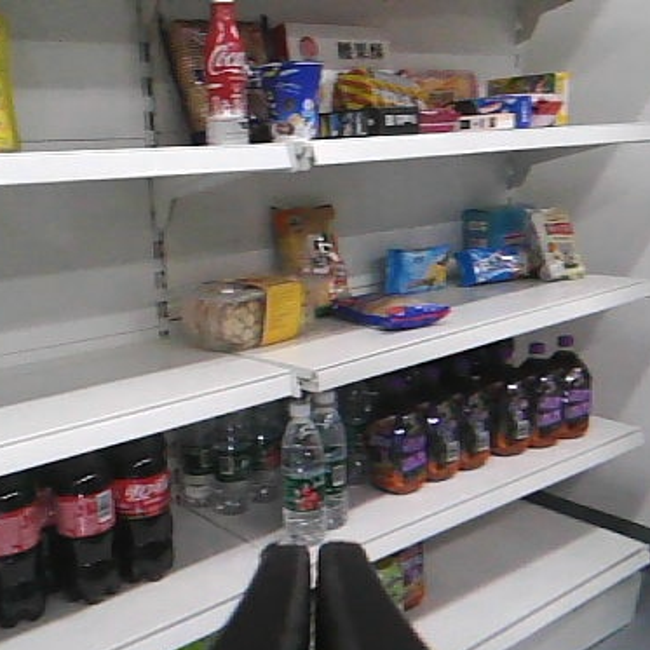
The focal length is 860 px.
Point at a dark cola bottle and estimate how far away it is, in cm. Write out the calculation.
Pixel: (142, 478)
Edge pixels: (115, 509), (169, 506)
Apparent size = sqrt((169 - 115)^2 + (509 - 506)^2) = 54 px
Actual size ≈ 7.3 cm
Depth = focal length * actual size / apparent size = 860 * 7.3 / 54 = 116.3 cm
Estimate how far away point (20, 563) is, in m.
1.094
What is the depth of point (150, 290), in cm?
136.6
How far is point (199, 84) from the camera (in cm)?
124.5
